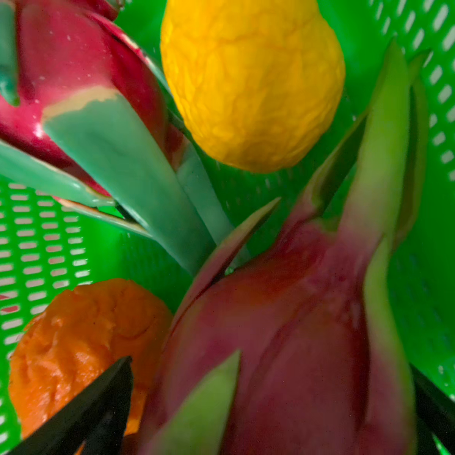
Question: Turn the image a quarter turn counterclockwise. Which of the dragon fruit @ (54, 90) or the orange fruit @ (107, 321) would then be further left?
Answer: The dragon fruit

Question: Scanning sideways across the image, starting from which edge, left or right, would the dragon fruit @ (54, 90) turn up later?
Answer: Right

